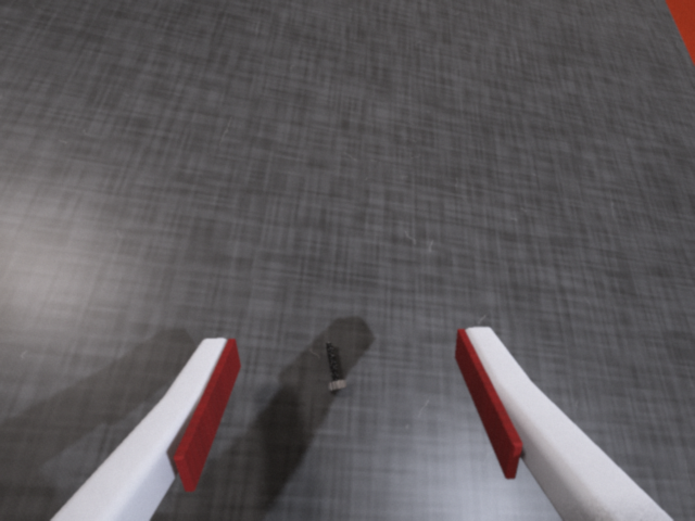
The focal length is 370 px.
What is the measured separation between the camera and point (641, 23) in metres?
0.289

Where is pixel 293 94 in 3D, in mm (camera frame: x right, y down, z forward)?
(-28, -85, 190)

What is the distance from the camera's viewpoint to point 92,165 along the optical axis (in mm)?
154

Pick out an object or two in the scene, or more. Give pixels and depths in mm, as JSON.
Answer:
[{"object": "bolt", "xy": [333, 370], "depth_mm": 137}]

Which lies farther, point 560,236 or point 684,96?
point 684,96

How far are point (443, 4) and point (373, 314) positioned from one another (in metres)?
0.220

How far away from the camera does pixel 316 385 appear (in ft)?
0.451

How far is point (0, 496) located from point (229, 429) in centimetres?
6.5

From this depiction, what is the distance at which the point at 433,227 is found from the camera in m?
0.176

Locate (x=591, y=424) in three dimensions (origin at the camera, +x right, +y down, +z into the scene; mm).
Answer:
(100, 68, 153)

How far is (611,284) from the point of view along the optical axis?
0.183 meters

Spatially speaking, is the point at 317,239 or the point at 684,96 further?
the point at 684,96

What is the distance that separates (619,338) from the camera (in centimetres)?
17.2

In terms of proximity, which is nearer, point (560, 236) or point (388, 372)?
point (388, 372)

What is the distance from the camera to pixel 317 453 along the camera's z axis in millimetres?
129

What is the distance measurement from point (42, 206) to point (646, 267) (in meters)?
0.277

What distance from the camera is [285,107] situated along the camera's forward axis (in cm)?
18.6

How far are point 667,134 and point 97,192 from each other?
1.066ft
